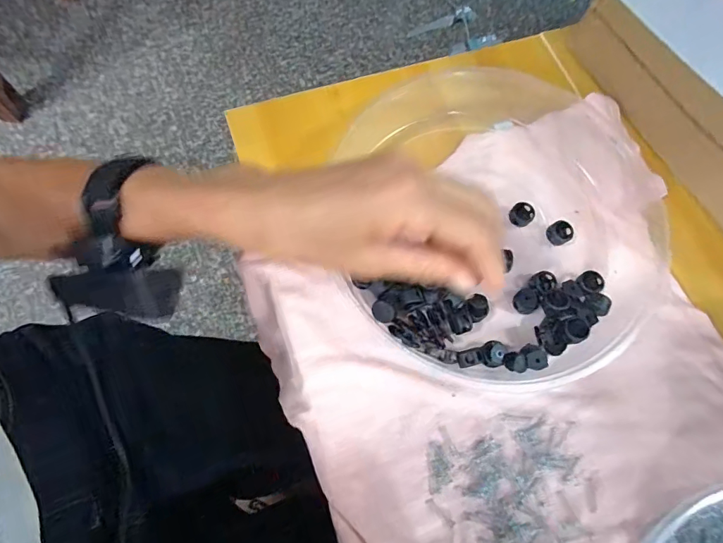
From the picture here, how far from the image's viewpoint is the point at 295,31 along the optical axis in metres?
1.077

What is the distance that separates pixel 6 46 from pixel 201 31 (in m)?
0.436

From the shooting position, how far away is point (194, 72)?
103.2 cm

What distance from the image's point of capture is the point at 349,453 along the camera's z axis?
0.273m

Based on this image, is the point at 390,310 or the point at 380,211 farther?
the point at 390,310

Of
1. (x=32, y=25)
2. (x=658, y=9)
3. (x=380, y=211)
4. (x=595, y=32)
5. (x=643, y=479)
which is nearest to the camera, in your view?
(x=380, y=211)

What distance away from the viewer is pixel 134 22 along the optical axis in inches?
41.18

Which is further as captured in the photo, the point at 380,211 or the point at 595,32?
the point at 595,32

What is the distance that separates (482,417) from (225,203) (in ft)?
0.683

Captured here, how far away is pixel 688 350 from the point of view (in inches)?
12.06

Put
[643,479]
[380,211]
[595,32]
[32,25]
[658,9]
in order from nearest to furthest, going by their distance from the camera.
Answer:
1. [380,211]
2. [643,479]
3. [658,9]
4. [595,32]
5. [32,25]

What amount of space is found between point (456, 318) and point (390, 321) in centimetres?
4.6

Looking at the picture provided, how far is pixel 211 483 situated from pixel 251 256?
203 mm

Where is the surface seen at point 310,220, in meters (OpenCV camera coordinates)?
(-0.024, -0.024, 0.203)

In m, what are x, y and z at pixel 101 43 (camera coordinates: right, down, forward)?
(-0.622, -0.544, 1.025)

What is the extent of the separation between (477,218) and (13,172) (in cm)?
27.4

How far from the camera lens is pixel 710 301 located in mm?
321

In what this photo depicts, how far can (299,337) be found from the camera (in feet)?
0.980

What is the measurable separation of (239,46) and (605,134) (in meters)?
0.971

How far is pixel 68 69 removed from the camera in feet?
3.304

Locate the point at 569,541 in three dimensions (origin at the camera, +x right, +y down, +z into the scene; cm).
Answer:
(12.6, 16.4, 26.0)

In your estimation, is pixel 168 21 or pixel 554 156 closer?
pixel 554 156

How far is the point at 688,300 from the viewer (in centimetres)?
31.4
